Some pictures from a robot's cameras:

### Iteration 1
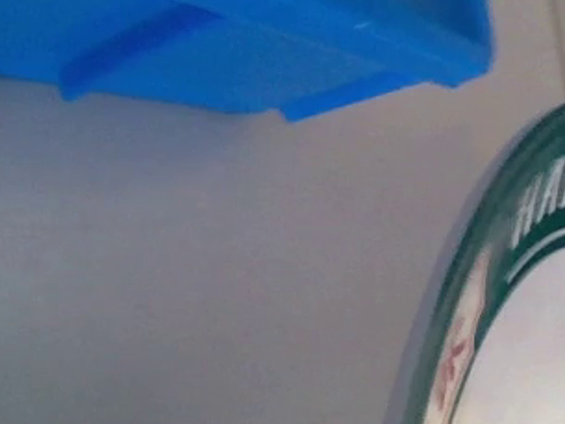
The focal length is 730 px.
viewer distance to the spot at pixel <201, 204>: 26 centimetres
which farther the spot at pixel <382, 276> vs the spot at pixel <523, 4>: the spot at pixel <523, 4>
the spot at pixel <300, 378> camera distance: 28 centimetres
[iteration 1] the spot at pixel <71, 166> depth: 22 centimetres

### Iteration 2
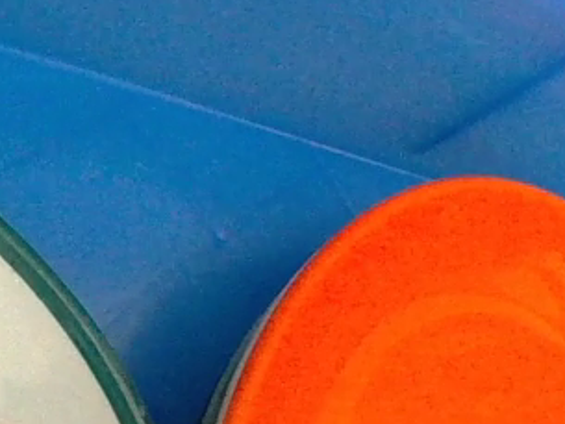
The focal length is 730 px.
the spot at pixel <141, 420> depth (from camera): 11 centimetres
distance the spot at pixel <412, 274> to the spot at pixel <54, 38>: 8 centimetres
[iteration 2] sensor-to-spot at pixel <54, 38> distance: 15 centimetres
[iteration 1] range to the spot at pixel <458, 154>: 43 centimetres
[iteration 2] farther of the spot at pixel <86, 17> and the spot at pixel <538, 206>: the spot at pixel <538, 206>
